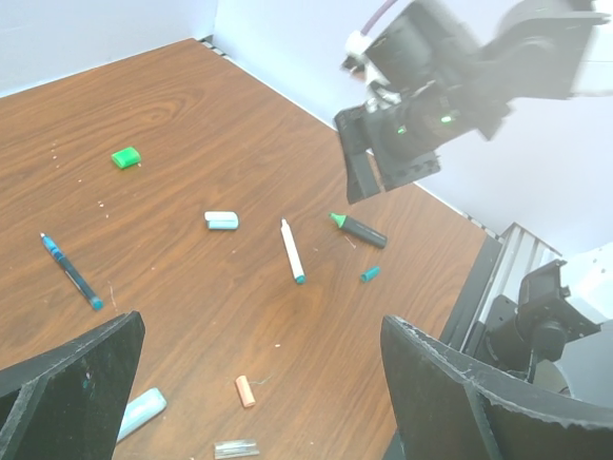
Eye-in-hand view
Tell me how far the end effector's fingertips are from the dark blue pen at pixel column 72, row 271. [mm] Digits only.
381

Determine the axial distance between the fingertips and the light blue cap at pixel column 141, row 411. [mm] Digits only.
67

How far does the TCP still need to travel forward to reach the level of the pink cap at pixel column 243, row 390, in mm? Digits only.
100

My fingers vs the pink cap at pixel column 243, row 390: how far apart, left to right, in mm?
left: 32

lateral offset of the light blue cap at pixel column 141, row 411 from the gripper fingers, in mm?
left: 124

